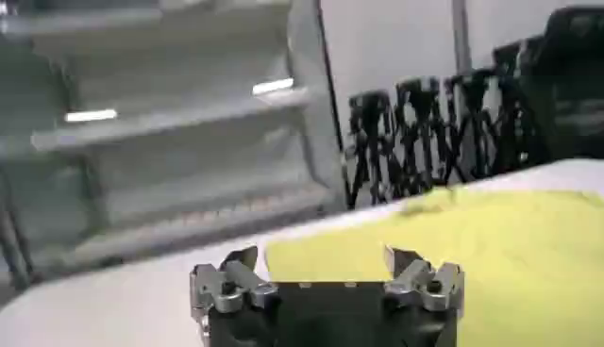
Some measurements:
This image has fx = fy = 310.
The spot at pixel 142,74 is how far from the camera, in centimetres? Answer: 129 centimetres
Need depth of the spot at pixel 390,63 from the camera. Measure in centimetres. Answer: 167 centimetres
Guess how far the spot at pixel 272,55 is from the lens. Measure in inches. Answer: 55 inches
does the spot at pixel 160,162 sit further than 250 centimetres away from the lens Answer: no
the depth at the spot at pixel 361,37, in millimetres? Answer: 1609 millimetres
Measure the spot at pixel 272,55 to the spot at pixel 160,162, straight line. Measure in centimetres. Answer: 68 centimetres
